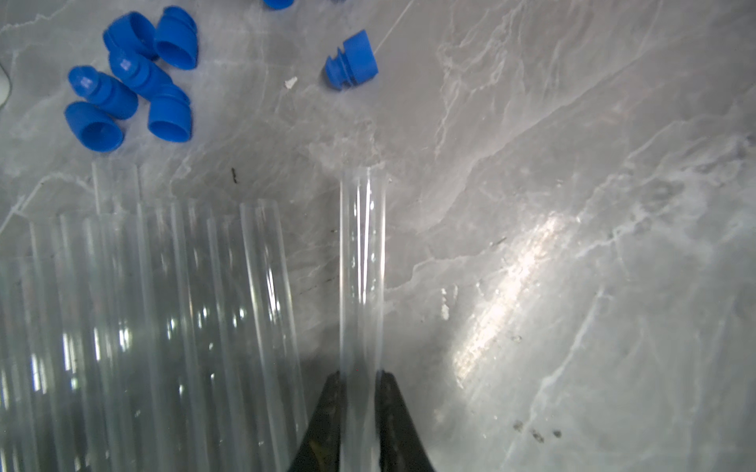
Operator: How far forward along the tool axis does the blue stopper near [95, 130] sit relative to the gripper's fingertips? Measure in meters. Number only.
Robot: 0.065
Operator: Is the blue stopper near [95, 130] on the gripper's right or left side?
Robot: left
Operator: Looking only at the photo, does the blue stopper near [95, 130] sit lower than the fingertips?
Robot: no
